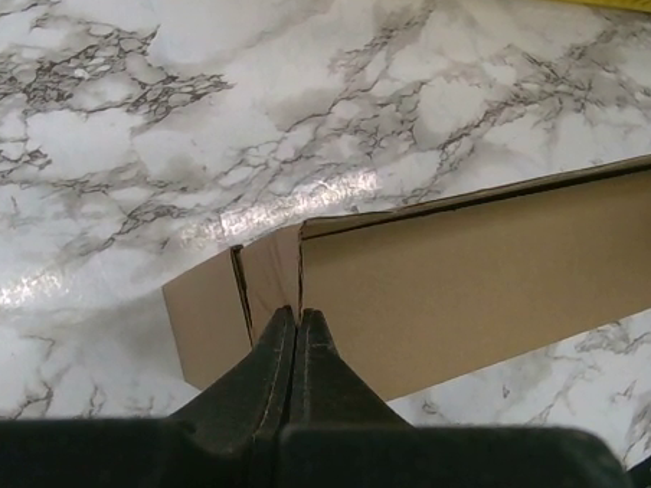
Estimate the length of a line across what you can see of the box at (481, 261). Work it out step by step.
Actual size ≈ 6.4 cm
Edges: (469, 195), (500, 361)
Size in pixels = sqrt((500 - 469)^2 + (361 - 195)^2) = 169 px
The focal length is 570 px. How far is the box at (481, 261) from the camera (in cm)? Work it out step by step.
Depth = focal length * actual size / size in pixels = 570 * 6.4 / 169 = 21.6 cm
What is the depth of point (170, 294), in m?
0.325
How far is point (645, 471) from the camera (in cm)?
48.4
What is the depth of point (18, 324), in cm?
31.1
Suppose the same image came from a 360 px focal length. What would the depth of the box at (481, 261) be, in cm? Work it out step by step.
Depth = focal length * actual size / size in pixels = 360 * 6.4 / 169 = 13.6 cm
